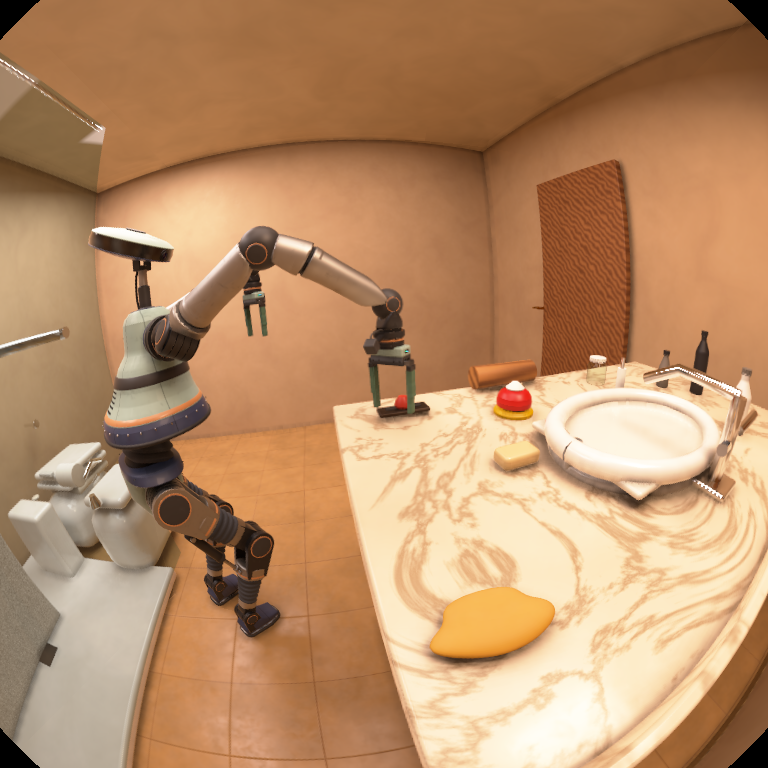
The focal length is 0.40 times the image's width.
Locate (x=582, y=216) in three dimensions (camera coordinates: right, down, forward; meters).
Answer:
(1.302, -1.099, 1.540)

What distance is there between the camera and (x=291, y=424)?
2.88 meters

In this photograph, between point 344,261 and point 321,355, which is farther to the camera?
point 321,355

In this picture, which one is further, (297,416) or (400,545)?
(297,416)

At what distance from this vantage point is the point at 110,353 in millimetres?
2244

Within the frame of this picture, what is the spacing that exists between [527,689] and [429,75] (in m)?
2.52

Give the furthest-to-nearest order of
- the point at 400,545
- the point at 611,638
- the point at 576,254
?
the point at 576,254, the point at 400,545, the point at 611,638

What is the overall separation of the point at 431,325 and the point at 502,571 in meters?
2.74

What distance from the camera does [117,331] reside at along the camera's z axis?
2.21 meters

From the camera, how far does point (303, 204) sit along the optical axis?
7.670ft

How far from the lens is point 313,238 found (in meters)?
2.45

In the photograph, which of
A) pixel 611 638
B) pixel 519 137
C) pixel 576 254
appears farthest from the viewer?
pixel 519 137

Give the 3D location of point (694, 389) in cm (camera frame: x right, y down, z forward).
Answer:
(105.8, 1.9, 68.1)

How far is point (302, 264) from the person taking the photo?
0.53 meters

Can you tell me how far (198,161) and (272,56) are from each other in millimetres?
1498

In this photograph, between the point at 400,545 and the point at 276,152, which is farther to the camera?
the point at 276,152

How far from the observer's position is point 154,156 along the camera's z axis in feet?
5.32

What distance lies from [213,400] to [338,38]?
2980 millimetres

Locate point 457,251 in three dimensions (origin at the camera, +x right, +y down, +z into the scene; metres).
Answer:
(0.707, -1.275, 2.750)

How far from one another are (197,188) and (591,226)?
3.15 metres

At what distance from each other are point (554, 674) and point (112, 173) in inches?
143.41

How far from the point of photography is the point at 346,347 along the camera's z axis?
109.76 inches

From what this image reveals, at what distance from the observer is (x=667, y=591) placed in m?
0.19
